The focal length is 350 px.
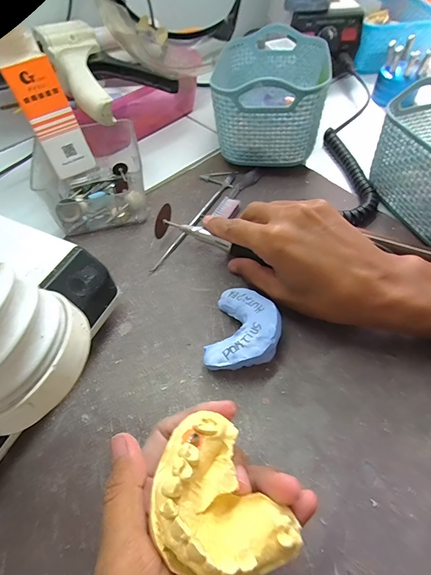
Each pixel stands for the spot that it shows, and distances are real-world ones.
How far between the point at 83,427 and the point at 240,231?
0.585 feet

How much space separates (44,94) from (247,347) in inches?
11.08

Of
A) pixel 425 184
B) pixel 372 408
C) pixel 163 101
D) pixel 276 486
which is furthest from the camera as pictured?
pixel 163 101

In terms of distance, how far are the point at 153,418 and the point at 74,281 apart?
11.0cm

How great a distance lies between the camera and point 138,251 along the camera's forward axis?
0.333 m

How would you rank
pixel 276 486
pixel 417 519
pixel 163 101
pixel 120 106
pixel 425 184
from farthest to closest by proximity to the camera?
pixel 163 101 → pixel 120 106 → pixel 425 184 → pixel 417 519 → pixel 276 486

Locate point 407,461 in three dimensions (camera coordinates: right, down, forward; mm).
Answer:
(125, 114, 227)

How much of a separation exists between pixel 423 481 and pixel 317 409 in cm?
7.5

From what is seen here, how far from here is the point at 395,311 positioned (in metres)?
0.233

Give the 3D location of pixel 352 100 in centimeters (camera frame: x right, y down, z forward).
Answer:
(19.2, -26.3, 48.8)

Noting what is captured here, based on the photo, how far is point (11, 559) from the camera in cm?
19.8

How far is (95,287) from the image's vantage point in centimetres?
24.7

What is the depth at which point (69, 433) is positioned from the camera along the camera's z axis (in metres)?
0.238

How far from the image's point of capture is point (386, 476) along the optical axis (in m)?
0.222

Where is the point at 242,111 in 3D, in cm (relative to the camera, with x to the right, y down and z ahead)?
(2.6, -16.9, 33.4)

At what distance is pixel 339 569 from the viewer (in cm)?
19.5

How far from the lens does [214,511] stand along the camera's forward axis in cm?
16.0

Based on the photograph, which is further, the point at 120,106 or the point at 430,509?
the point at 120,106

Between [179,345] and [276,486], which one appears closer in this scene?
[276,486]

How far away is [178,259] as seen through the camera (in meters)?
0.325

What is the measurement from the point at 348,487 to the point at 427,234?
0.230 metres

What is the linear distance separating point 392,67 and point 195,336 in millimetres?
437

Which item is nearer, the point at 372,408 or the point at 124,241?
the point at 372,408
